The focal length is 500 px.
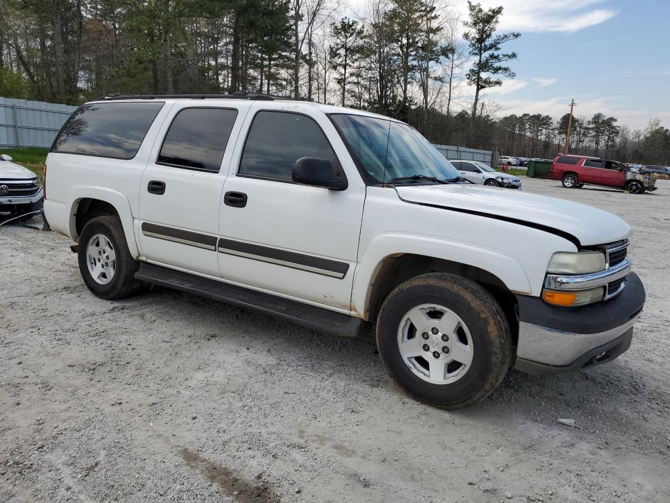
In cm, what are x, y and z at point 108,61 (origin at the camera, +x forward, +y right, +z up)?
(3750, -1702, 1427)

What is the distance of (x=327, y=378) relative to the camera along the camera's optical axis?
139 inches

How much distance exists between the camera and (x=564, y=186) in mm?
29000

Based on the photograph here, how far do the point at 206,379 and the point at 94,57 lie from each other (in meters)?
40.3

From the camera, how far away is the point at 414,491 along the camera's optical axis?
238cm

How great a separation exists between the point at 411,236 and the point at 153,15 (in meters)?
30.2

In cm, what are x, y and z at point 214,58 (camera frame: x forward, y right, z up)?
(3073, -738, 1183)

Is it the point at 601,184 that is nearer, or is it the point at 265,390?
the point at 265,390

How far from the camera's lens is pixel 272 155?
3.79m

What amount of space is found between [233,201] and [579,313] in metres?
2.49

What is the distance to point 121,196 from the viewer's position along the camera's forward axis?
4570 millimetres

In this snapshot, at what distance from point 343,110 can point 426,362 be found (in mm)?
1984

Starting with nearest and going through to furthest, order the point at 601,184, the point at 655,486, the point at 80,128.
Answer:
the point at 655,486 → the point at 80,128 → the point at 601,184

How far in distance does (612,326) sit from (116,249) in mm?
4094

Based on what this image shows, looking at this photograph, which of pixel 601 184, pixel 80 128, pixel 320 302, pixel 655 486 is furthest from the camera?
pixel 601 184

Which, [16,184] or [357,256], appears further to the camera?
[16,184]

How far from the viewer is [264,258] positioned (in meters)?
3.73

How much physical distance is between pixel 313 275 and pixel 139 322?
1.89 meters

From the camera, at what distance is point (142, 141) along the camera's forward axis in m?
4.56

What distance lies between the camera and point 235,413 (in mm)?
2994

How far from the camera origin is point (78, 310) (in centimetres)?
466

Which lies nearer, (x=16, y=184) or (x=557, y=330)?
(x=557, y=330)

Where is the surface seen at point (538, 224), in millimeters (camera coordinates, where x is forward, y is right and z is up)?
(2779, 1133, 150)
